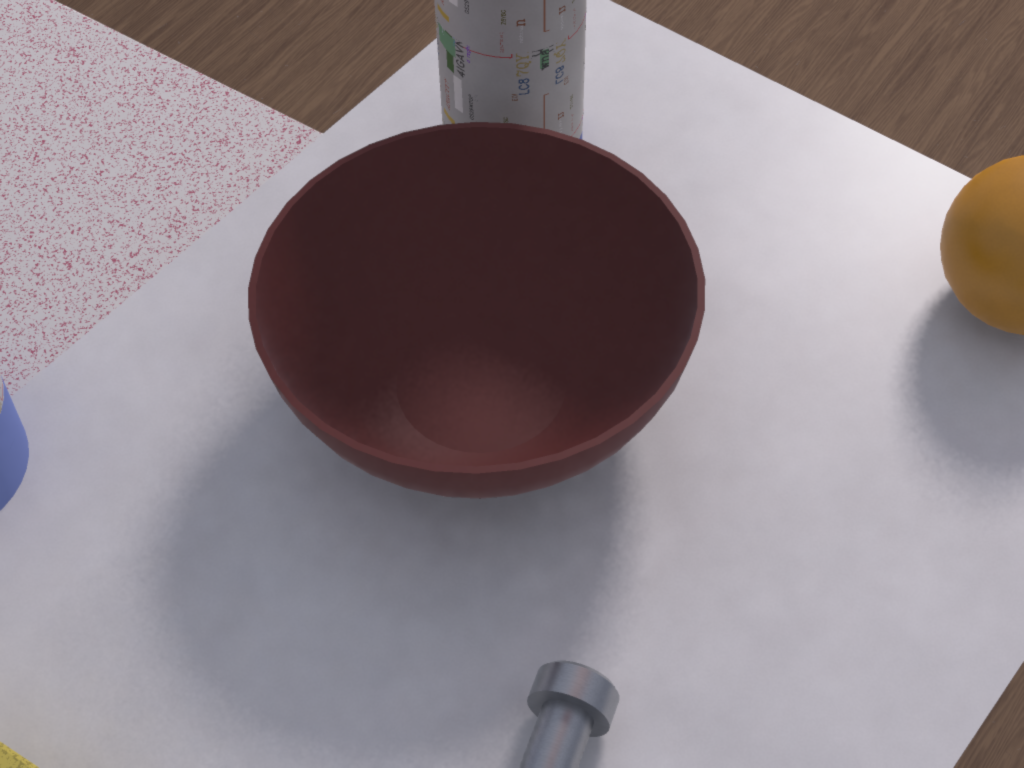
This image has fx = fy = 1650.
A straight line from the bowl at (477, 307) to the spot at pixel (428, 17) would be 126.5 centimeters long.
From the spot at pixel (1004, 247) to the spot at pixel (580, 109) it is 19.9 centimeters.
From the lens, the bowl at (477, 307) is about 71.0 centimeters away.
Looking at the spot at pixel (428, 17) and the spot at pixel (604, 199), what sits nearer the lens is the spot at pixel (604, 199).
